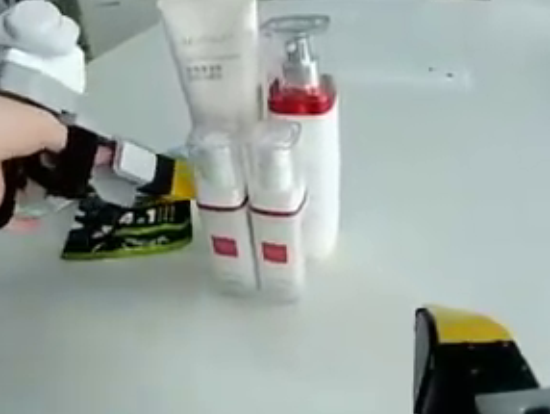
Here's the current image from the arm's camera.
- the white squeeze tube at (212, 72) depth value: 22.6 cm
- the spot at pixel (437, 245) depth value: 29.0 cm
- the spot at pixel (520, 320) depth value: 22.6 cm
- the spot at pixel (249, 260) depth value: 24.6 cm
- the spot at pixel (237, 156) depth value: 21.0 cm
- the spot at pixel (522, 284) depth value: 24.7 cm
